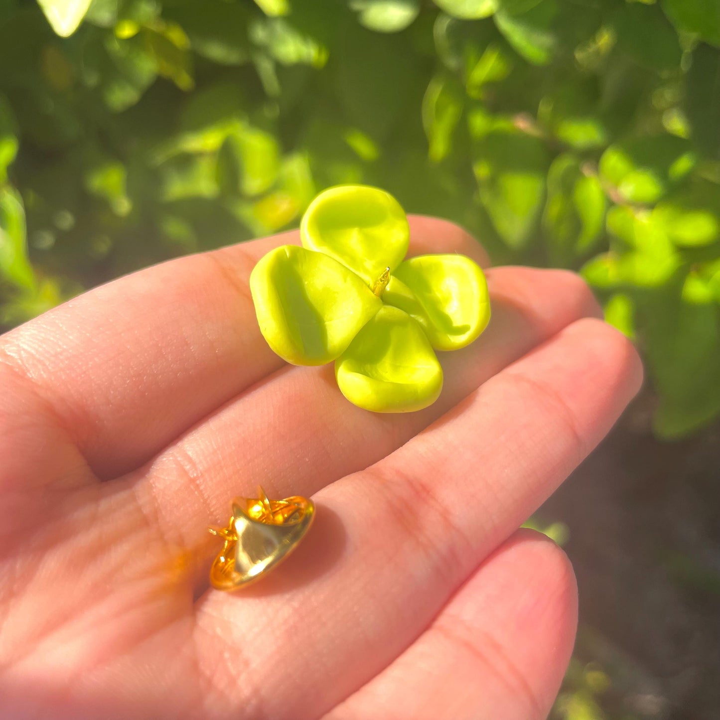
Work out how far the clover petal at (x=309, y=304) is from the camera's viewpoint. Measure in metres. 0.130 m
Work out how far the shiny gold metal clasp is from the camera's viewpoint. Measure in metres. 0.114 m
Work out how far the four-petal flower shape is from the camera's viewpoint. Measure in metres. 0.131 m
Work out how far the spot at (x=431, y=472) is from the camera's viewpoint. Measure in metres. 0.128 m
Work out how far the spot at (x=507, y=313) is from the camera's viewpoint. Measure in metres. 0.145 m
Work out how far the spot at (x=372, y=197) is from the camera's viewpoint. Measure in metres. 0.138 m
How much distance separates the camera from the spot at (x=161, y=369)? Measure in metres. 0.128 m
